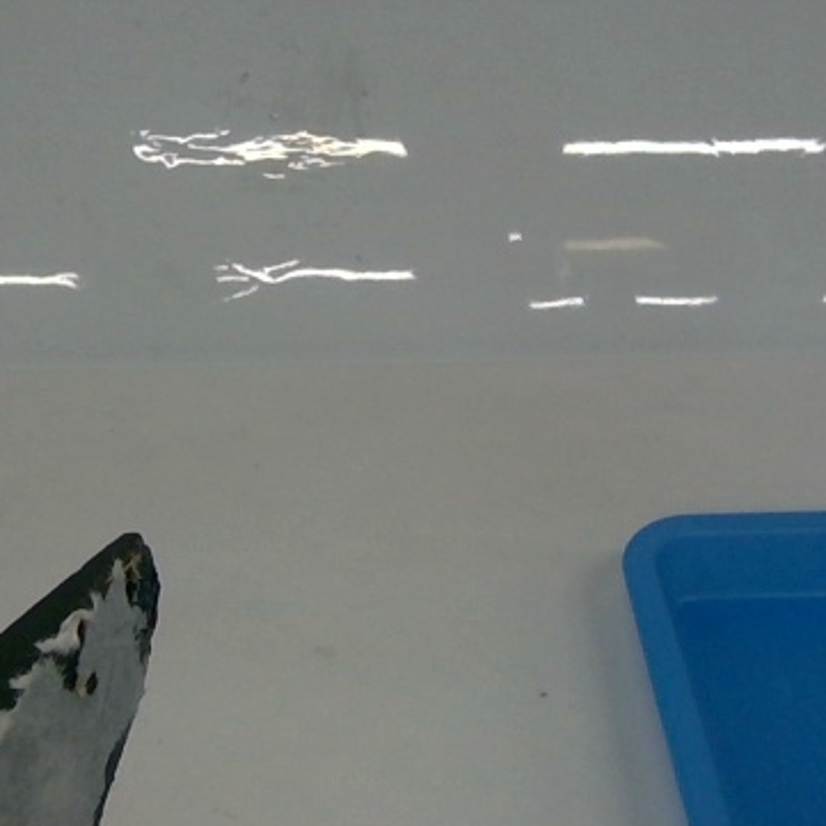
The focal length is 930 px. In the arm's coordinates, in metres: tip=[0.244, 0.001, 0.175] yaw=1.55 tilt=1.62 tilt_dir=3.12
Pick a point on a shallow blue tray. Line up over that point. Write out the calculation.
Shallow blue tray: pixel (781, 708)
Going straight down, the gripper lands: below the picture
Offset right in the picture ≈ 0.110 m
Offset up in the picture ≈ 0.168 m
Picture right, in the arm's axes = (cos(yaw), sin(yaw)) = (cos(1.55), sin(1.55)) = (0.021, 1.000)
Picture up, in the arm's axes = (-sin(yaw), cos(yaw)) = (-1.000, 0.021)
Move = offset right × picture right + offset up × picture up = 0.110 × (0.021, 1.000) + 0.168 × (-1.000, 0.021) = (-0.166, 0.114) m
Target = tip + move = (0.244, 0.001) + (-0.166, 0.114) = (0.078, 0.115) m
Length of the move = √((-0.166)² + 0.114²) = 0.201 m
Lined up to begin with (within 0.02 m)? 0.201 ≥ 0.02, so no
